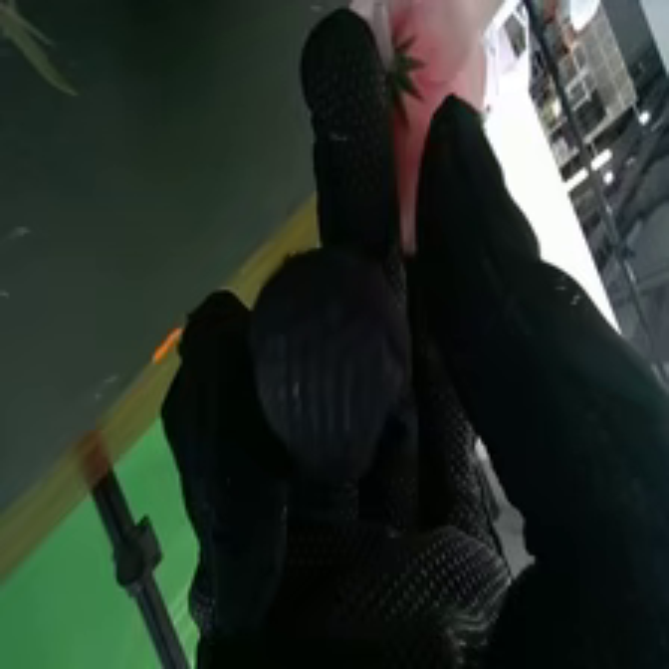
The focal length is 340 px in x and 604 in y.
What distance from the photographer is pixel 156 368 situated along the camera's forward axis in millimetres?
244

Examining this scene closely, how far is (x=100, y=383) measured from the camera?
193 mm

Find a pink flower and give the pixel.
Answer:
(434,61)

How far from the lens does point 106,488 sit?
0.331m
